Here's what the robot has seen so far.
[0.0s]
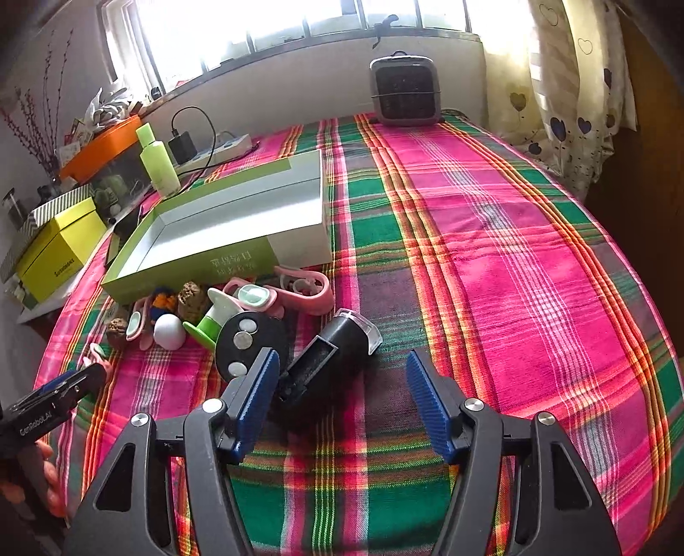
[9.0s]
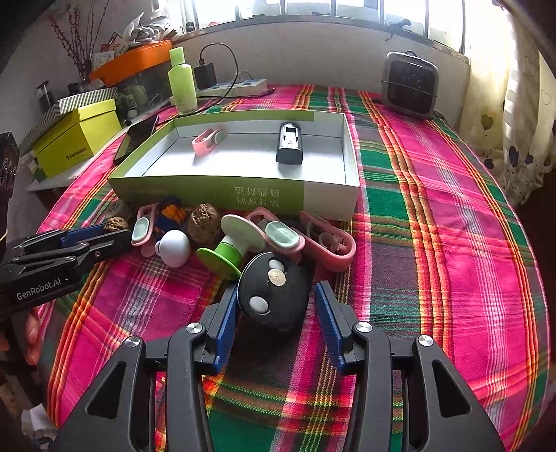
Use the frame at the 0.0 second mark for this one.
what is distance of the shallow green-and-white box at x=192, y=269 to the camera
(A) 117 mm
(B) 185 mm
(B) 185 mm
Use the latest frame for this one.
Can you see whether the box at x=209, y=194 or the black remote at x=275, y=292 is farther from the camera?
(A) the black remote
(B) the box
(B) the box
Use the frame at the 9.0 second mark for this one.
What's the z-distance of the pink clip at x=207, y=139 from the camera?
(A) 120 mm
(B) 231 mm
(B) 231 mm
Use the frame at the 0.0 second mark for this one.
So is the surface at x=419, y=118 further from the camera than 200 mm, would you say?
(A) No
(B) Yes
(B) Yes
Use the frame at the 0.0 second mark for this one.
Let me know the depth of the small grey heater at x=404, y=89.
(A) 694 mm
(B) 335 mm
(B) 335 mm
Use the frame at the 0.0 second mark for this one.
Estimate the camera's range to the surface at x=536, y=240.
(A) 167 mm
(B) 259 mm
(A) 167 mm
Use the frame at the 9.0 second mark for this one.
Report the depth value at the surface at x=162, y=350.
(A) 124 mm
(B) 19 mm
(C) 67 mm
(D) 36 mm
(C) 67 mm
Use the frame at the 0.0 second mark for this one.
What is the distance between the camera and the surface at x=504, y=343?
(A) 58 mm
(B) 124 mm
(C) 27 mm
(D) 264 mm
(B) 124 mm
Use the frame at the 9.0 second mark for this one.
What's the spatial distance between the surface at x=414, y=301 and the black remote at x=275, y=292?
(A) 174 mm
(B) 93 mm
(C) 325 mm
(B) 93 mm
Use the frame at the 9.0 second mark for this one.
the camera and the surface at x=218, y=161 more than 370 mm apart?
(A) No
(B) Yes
(A) No
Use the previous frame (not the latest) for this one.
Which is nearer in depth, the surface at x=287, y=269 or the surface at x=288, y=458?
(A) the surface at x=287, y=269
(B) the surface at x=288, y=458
(B) the surface at x=288, y=458
